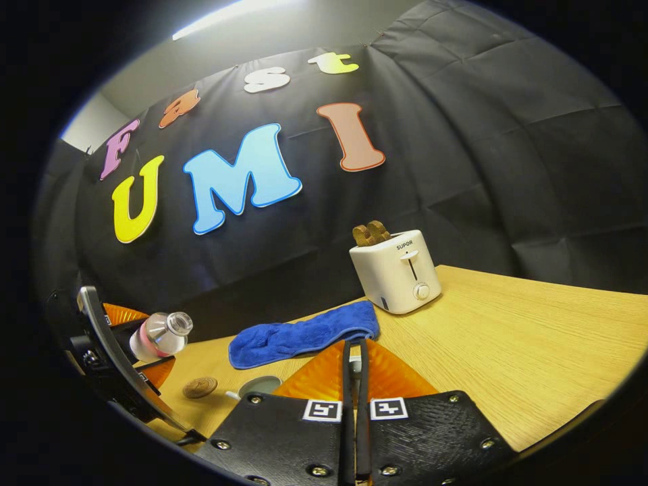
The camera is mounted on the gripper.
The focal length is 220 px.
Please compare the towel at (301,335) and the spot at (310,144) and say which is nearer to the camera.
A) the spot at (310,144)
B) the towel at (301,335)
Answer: B) the towel at (301,335)
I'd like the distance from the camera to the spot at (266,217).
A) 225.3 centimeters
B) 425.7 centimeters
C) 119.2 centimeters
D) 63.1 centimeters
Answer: D) 63.1 centimeters
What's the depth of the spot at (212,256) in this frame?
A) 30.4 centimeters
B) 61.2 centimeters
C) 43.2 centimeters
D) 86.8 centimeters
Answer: B) 61.2 centimeters
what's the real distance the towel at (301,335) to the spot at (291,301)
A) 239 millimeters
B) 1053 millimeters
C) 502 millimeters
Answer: A) 239 millimeters
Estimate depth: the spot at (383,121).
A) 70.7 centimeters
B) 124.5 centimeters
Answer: A) 70.7 centimeters
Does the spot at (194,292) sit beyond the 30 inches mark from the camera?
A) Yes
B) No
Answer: B) No
